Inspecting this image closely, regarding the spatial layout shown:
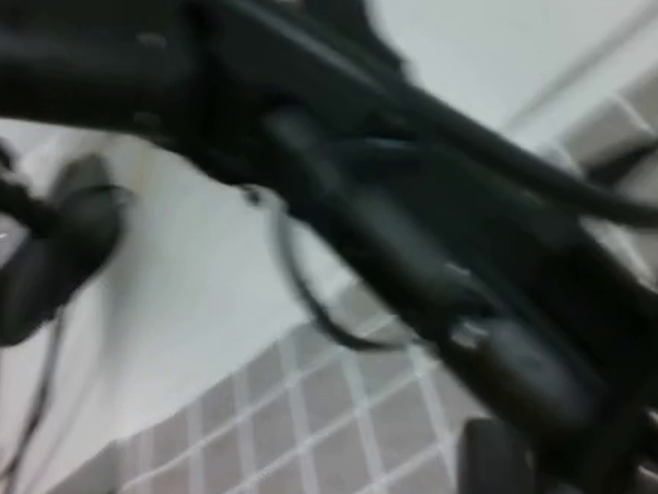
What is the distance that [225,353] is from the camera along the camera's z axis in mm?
587

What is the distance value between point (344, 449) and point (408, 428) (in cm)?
4.1

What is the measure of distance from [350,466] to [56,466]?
27.7 centimetres

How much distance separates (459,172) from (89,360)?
511 mm

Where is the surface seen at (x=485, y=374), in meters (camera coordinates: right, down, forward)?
(0.041, 0.034, 0.241)

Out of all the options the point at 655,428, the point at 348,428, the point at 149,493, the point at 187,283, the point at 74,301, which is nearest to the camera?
the point at 655,428

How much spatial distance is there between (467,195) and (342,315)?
28.2 centimetres

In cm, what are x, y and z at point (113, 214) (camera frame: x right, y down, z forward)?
(-19.2, -2.9, 81.4)

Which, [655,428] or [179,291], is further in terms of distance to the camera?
[179,291]

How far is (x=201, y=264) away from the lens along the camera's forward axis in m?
0.677

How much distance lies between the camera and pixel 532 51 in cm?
55.2

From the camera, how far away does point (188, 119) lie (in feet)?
0.929

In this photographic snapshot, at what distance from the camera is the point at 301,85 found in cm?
26.9

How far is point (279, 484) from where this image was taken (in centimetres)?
48.4

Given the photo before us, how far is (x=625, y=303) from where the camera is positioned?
243 mm

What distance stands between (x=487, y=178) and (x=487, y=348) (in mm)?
48

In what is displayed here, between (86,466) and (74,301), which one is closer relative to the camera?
(86,466)

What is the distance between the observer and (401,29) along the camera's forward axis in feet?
2.228

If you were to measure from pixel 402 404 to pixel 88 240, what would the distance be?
43.2cm

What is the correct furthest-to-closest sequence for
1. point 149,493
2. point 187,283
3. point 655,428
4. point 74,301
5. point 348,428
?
point 74,301 → point 187,283 → point 149,493 → point 348,428 → point 655,428

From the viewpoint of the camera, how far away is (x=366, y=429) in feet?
1.519

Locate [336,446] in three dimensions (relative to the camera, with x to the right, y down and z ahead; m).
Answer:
(0.004, 0.103, 0.471)

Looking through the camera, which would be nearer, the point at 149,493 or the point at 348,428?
the point at 348,428
